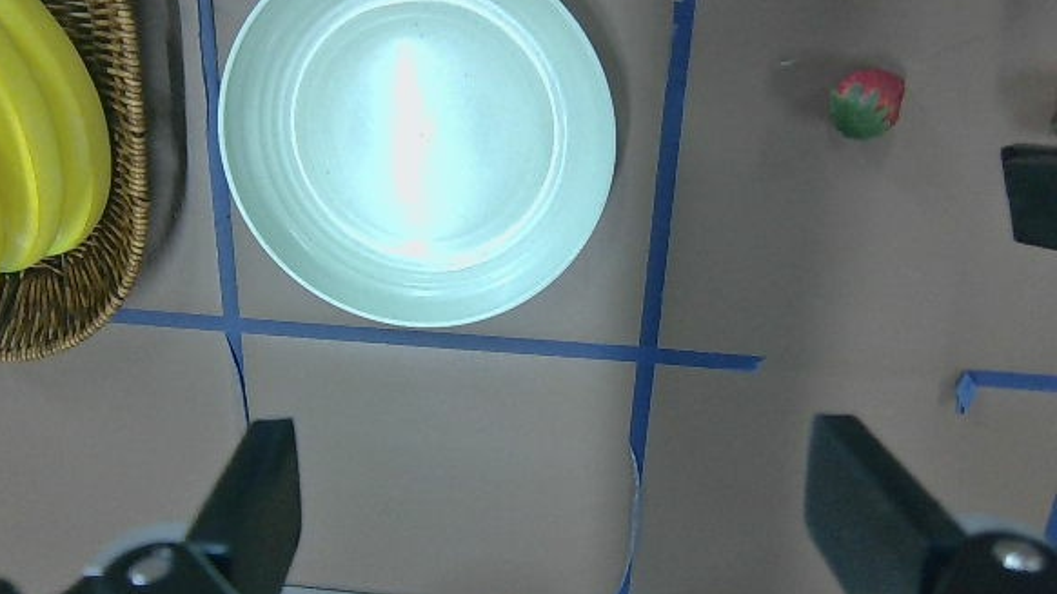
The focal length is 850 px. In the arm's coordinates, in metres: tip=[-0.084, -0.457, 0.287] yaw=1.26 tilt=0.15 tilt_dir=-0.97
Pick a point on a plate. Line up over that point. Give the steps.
Plate: at (416, 131)
Where the gripper would land: (576, 131)
Offset right in the image: about -0.081 m
Offset up in the image: about -0.002 m
Image right, in the arm's axes = (cos(yaw), sin(yaw)) = (cos(1.26), sin(1.26)) = (0.306, 0.952)
Image up, in the arm's axes = (-sin(yaw), cos(yaw)) = (-0.952, 0.306)
Move = offset right * image right + offset up * image up = -0.081 * (0.306, 0.952) + (-0.002) * (-0.952, 0.306) = (-0.023, -0.078) m
Target = tip + move = (-0.084, -0.457) + (-0.023, -0.078) = (-0.107, -0.535) m
Distance to move = sqrt((-0.023)^2 + (-0.078)^2) = 0.081 m
Lined up to begin with (within 0.02 m)? 0.081 >= 0.02, so no
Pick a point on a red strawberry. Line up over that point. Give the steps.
Red strawberry: at (865, 100)
Where the gripper would land: (576, 131)
Offset right in the image: about 0.131 m
Offset up in the image: about 0.018 m
Image right, in the arm's axes = (cos(yaw), sin(yaw)) = (cos(1.26), sin(1.26)) = (0.306, 0.952)
Image up, in the arm's axes = (-sin(yaw), cos(yaw)) = (-0.952, 0.306)
Move = offset right * image right + offset up * image up = 0.131 * (0.306, 0.952) + 0.018 * (-0.952, 0.306) = (0.023, 0.130) m
Target = tip + move = (-0.084, -0.457) + (0.023, 0.130) = (-0.061, -0.327) m
Distance to move = sqrt(0.023^2 + 0.130^2) = 0.132 m
Lined up to begin with (within 0.02 m)? 0.132 >= 0.02, so no
